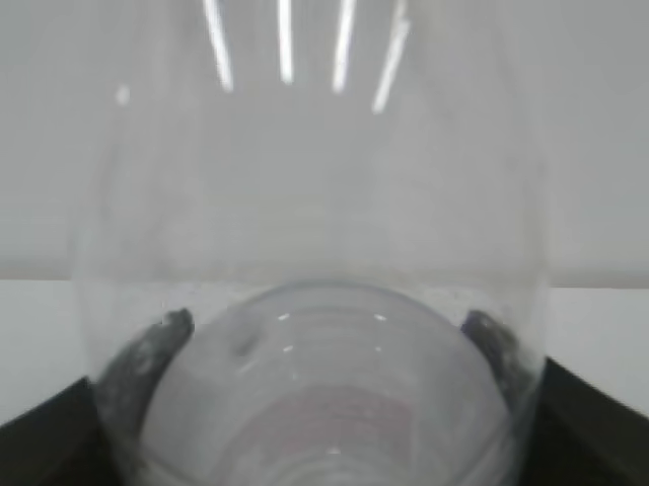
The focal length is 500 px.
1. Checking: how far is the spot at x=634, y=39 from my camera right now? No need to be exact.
I'd estimate 24 centimetres.
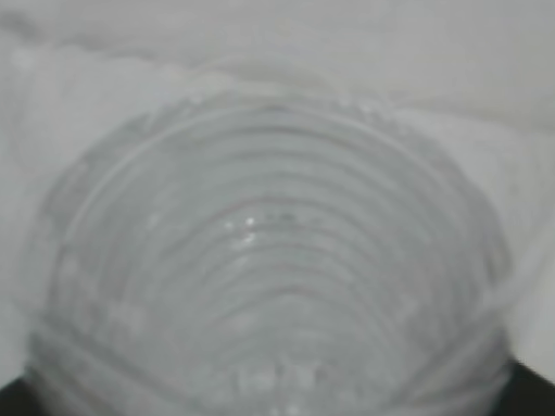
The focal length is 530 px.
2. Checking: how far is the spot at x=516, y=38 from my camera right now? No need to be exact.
I'd estimate 36 centimetres.
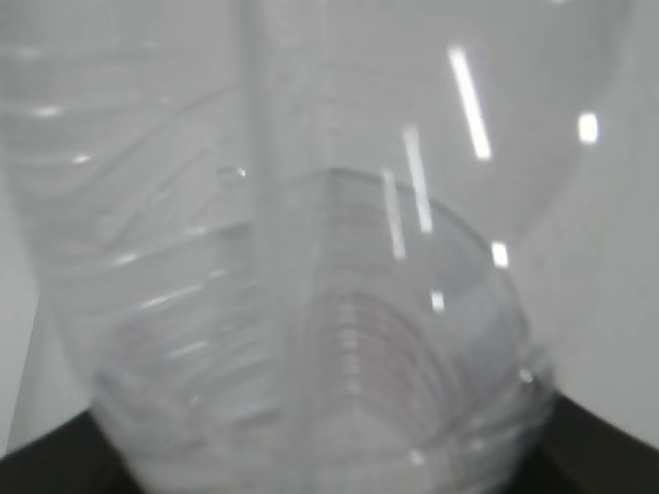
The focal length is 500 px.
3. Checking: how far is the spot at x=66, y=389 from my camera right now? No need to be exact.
I'd estimate 39 centimetres.
